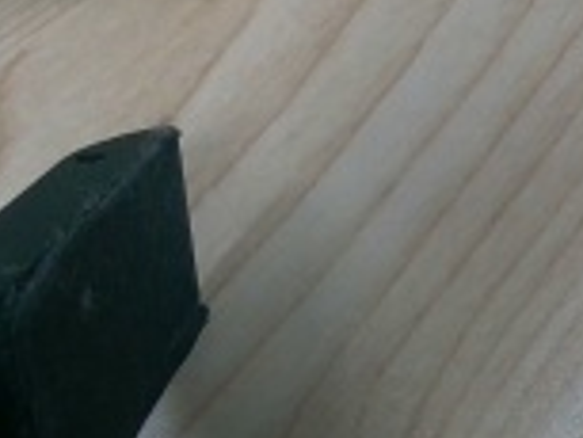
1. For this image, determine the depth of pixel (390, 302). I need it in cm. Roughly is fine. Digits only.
10
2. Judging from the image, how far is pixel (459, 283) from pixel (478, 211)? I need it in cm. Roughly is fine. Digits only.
1
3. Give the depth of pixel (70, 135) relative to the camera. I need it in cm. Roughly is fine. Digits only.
12
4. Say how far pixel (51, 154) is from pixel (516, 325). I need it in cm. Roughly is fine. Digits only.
7
